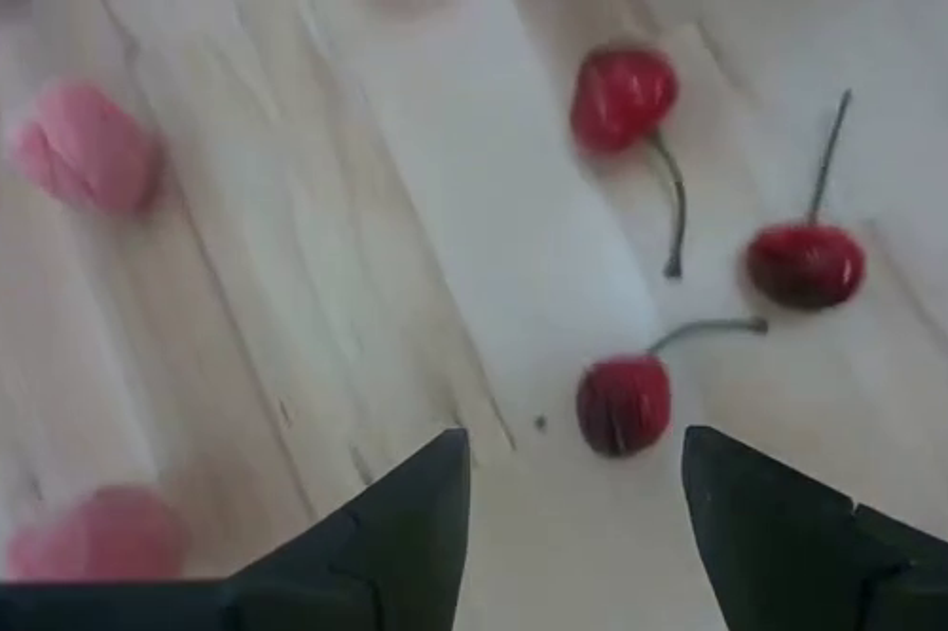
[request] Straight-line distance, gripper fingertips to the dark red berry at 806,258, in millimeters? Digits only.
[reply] 66
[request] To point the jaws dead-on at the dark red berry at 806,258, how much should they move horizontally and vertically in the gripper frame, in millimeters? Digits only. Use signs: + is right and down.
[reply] [50, -27]
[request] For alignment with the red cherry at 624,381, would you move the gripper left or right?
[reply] right
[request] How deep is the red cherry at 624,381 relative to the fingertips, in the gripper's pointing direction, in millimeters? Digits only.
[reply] 24
